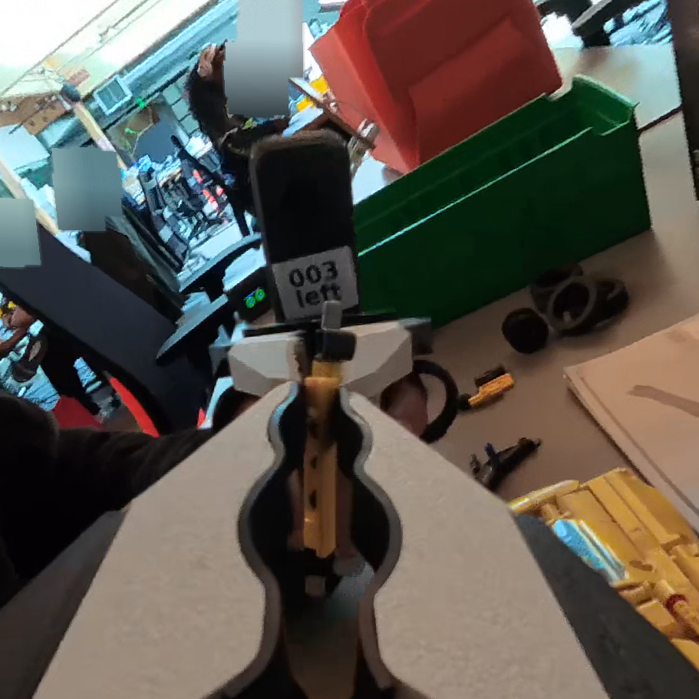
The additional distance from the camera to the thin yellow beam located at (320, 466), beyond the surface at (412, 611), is six centimetres.
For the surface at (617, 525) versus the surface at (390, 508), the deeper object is the surface at (617, 525).
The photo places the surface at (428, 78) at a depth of one hundred seven centimetres.
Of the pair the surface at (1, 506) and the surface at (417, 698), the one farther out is the surface at (1, 506).
